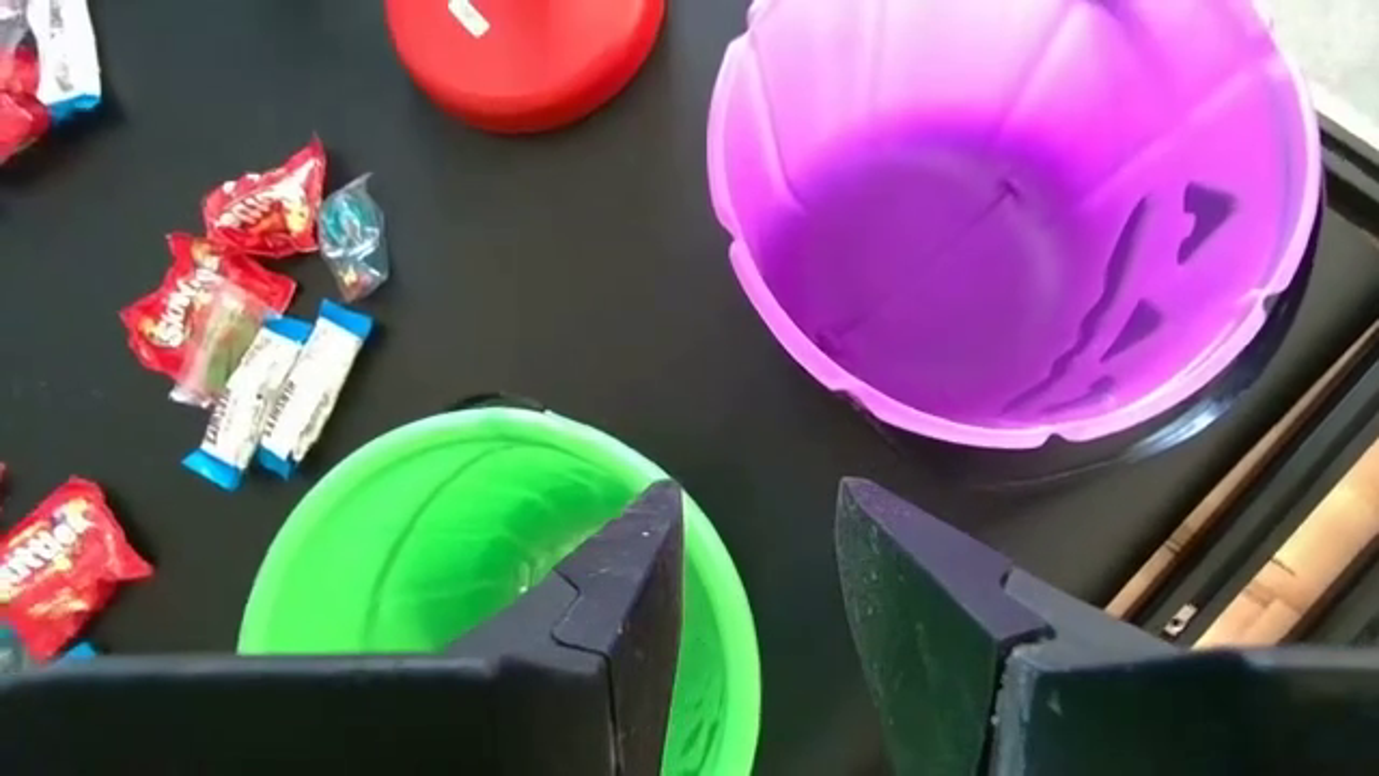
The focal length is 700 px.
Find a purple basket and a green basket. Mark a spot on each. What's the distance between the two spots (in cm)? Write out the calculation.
Purple basket: at (1013, 240), depth ≈ 32.7 cm
Green basket: at (434, 542), depth ≈ 29.7 cm
Gap across the image ≈ 29.3 cm
Depth gap = 32.7 − 29.7 = 3.0 cm
Straight-line distance = √(gap across the image² + depth gap²) = √(29.3² + 3.0²) = 29.5 cm
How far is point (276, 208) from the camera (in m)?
0.369
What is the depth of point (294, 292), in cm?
38.3
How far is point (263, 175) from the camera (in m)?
0.390
